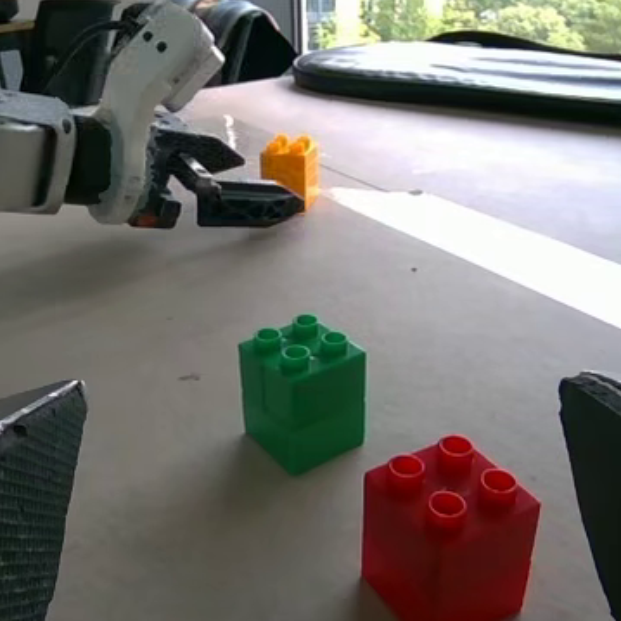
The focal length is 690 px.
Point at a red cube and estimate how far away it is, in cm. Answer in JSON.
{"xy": [452, 523], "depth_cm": 15.6}
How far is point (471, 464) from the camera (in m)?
0.176
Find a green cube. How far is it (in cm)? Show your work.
Position in the image: (301, 371)
Endpoints: (299, 315), (311, 467)
Apparent span = sqrt((311 - 299)**2 + (467 - 315)**2) = 152 px
Real span ~ 5.3 cm
Distance = focal length * real span / apparent span = 690 * 5.3 / 152 = 24.1 cm
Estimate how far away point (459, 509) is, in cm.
16.3
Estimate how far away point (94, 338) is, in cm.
31.4
